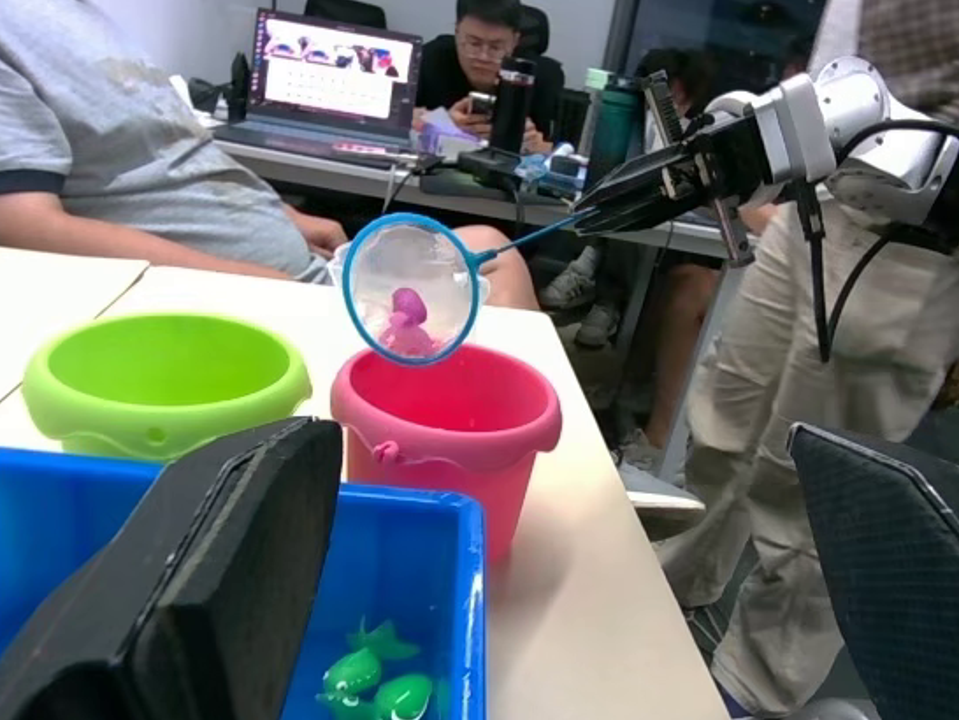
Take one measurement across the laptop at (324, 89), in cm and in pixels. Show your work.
True size ≈ 32.3 cm
Opposite edges: (251, 76), (414, 105)
Size in pixels = sqrt((414 - 251)^2 + (105 - 76)^2) = 166 px
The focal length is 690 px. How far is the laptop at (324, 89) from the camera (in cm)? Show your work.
Depth = focal length * true size / size in pixels = 690 * 32.3 / 166 = 134.3 cm
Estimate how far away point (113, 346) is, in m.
0.345
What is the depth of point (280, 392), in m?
0.316
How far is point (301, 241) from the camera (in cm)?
100.4
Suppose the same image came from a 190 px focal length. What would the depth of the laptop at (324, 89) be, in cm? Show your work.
Depth = focal length * true size / size in pixels = 190 * 32.3 / 166 = 37.0 cm
